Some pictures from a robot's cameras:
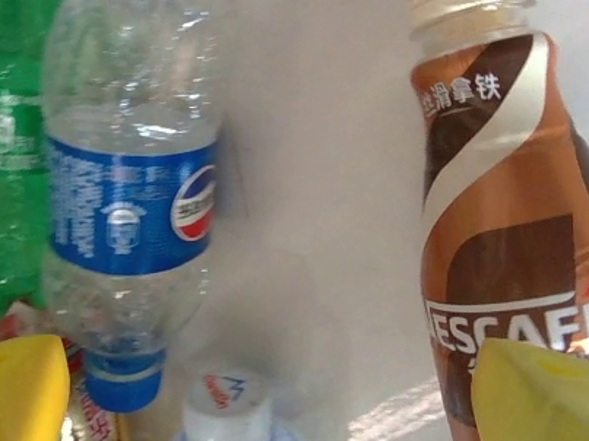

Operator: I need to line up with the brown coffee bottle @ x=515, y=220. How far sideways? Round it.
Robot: Right: 6 centimetres
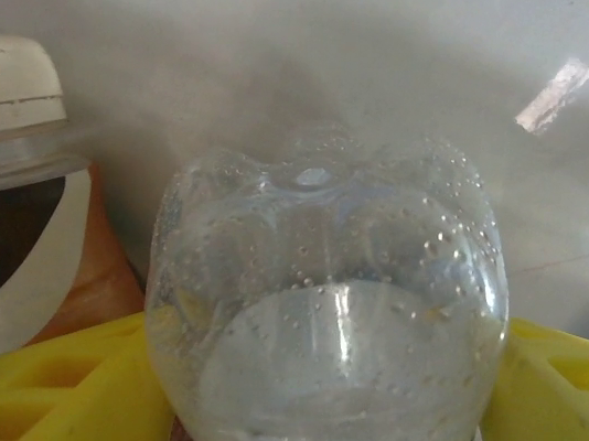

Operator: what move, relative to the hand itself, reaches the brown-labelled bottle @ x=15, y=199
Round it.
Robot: Left: 6 centimetres / up: 3 centimetres / forward: 0 centimetres
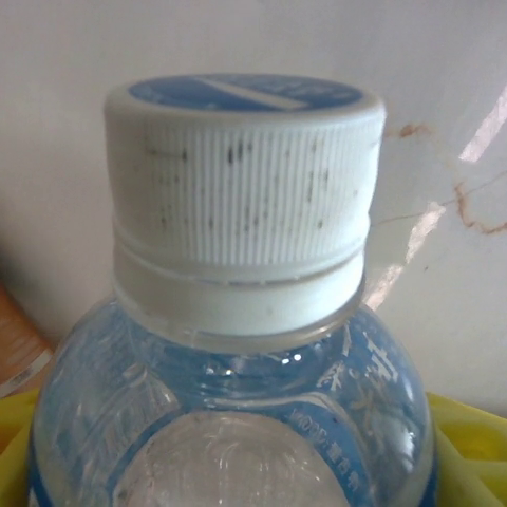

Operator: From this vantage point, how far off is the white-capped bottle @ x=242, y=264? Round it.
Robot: 6 centimetres
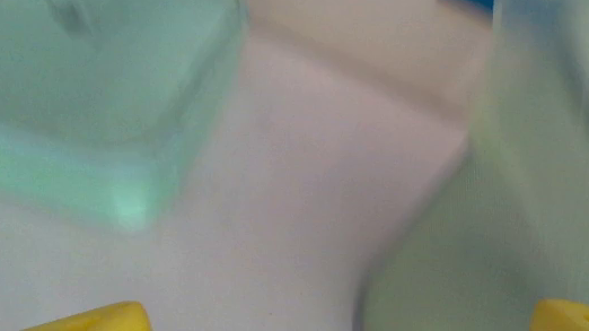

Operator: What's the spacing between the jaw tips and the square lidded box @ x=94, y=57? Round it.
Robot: 31 centimetres
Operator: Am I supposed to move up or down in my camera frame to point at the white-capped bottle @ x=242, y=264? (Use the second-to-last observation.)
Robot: Up
